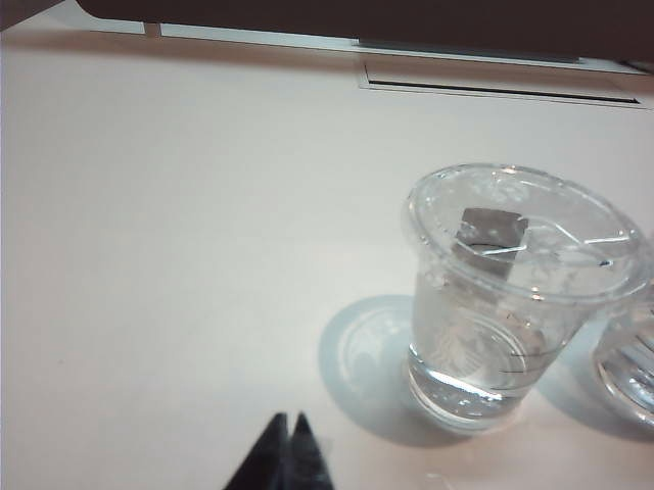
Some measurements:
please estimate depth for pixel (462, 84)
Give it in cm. I'd estimate 64.4 cm.
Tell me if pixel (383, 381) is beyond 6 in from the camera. yes
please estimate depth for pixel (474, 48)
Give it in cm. It's about 73.0 cm away.
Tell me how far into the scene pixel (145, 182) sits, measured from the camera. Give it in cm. 38.9 cm from the camera.
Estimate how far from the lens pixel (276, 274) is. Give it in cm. That's 31.3 cm.
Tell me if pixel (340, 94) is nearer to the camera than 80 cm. yes
